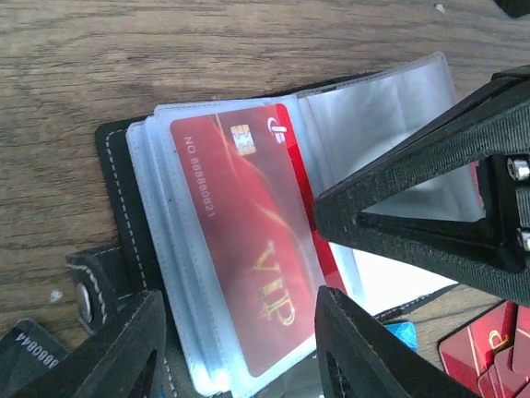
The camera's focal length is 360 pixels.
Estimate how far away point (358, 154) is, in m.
0.152
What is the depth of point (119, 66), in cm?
13.6
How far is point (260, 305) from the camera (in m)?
0.123
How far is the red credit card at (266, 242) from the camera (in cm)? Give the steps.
True span ≈ 8.5 cm
Endpoints: (226, 113), (299, 345)
Span in the image = √((299 − 226)² + (345 − 113)²) = 243 px
Distance = focal length × true span / span in the image = 360 × 8.5 / 243 = 12.6 cm
